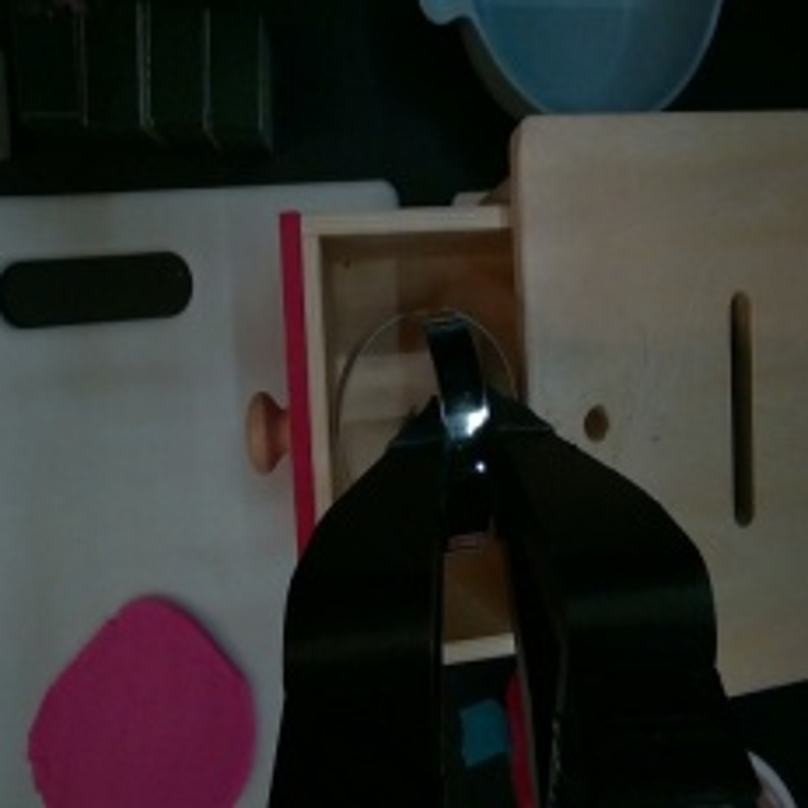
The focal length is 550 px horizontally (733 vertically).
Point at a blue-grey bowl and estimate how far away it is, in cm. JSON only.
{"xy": [582, 1], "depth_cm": 27.4}
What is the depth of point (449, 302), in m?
0.265
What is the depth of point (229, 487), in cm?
25.6
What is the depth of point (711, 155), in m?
0.177
